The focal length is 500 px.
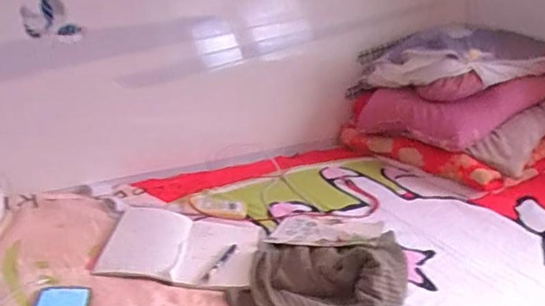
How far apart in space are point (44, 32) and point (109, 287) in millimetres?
561

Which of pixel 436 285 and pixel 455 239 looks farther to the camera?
pixel 455 239

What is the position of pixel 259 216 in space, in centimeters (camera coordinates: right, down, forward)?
(-2.8, 13.6, 107.1)

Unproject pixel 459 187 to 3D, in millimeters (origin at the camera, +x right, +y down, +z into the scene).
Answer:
(457, 85, 1246)

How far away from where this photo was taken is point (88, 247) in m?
0.88

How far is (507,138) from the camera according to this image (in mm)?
1298

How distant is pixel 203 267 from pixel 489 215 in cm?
68.4

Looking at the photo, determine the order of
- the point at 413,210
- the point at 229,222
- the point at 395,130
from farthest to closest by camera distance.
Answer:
1. the point at 395,130
2. the point at 413,210
3. the point at 229,222

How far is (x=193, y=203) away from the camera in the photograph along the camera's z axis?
42.11 inches

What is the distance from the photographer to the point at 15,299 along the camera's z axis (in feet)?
2.42

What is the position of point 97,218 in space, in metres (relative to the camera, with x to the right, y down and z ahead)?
(-0.335, 0.126, 0.956)

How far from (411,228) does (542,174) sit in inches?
22.10

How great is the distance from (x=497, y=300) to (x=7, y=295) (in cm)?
78.3

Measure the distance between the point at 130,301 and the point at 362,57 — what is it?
1.05m

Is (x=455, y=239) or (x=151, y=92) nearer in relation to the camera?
(x=455, y=239)

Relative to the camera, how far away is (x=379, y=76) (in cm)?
137.8

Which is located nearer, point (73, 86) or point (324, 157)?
point (73, 86)

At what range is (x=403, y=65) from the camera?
1313mm

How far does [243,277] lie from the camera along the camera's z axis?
857 millimetres

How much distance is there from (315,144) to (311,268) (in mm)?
691

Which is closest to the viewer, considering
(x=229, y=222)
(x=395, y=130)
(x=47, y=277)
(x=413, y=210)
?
(x=47, y=277)

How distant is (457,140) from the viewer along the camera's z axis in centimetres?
125.4

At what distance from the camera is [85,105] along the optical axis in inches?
48.79
